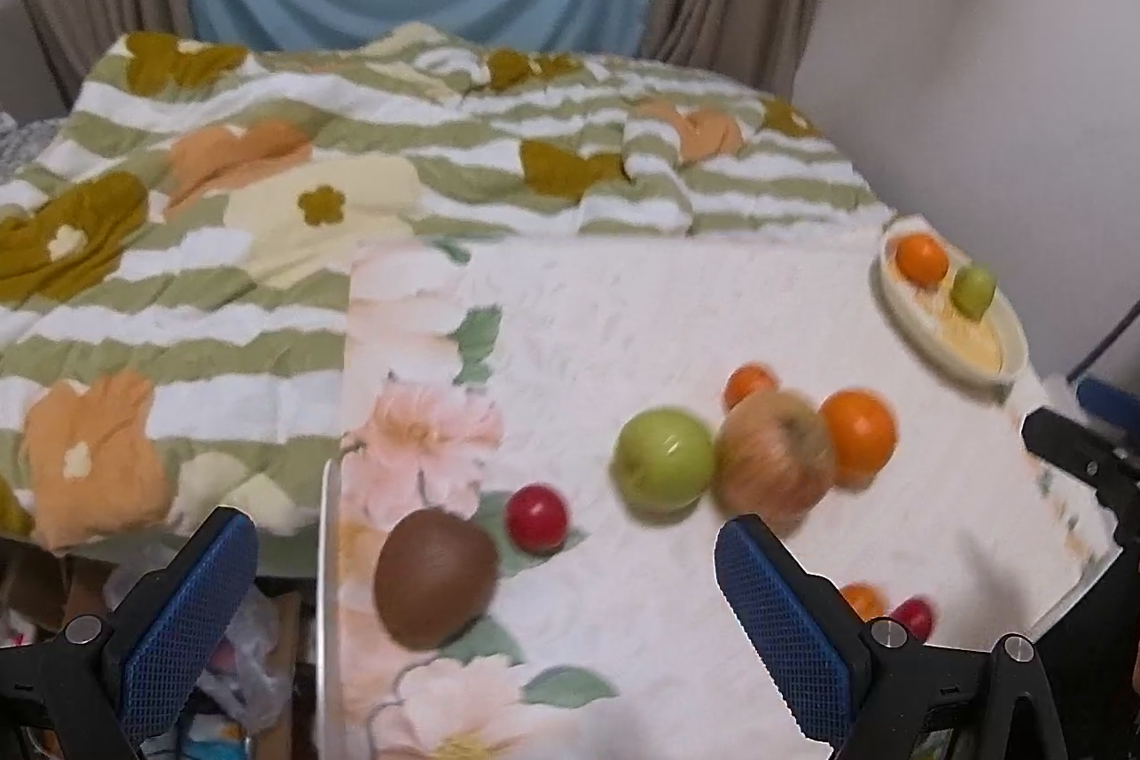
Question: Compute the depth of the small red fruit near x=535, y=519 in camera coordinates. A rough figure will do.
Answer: ~25 centimetres.

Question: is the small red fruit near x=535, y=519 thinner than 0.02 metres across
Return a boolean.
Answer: False

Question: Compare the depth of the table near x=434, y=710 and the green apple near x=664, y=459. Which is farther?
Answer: The green apple.

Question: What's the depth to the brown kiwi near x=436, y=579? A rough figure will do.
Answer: ~22 centimetres.

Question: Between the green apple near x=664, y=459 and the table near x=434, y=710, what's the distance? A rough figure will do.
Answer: ~16 centimetres.

